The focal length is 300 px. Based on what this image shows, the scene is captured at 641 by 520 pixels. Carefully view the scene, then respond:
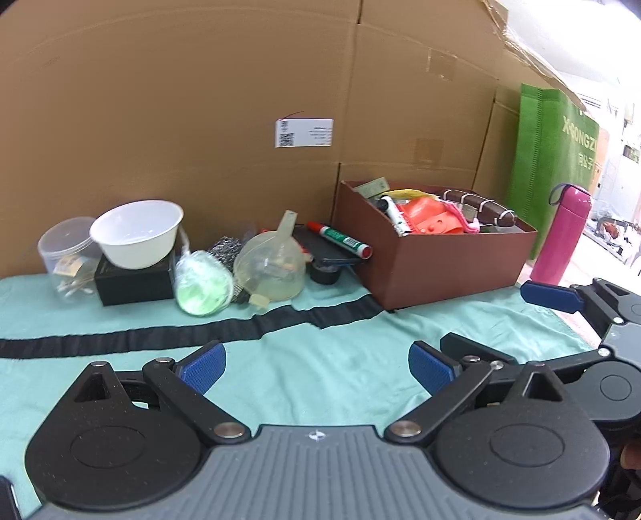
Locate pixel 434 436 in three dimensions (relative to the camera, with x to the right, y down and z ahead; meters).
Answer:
(0.028, 0.039, 0.059)

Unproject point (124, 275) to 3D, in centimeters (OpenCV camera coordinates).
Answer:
(-22.0, 0.3, 29.3)

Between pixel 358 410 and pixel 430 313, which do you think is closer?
pixel 358 410

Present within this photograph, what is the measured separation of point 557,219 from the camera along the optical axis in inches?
15.01

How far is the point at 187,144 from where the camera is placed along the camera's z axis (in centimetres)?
33.0

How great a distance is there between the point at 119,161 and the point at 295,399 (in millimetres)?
352

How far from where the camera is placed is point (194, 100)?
0.299m

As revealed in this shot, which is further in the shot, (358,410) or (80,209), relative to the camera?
(80,209)

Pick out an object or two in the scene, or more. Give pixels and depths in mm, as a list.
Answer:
- teal cloth (321, 384): 255 mm
- cardboard wall (240, 100): 320 mm
- black box (134, 282): 303 mm

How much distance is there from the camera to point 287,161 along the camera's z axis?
1.284ft

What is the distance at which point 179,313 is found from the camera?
312 millimetres

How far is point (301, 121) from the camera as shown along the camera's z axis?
1.192 ft

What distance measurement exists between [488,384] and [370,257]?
29.4cm

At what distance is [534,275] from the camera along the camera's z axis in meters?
0.441

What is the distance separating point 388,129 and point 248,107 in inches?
8.43

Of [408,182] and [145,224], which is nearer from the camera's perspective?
[145,224]

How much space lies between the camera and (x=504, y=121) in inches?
18.63

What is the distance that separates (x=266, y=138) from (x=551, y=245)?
495mm
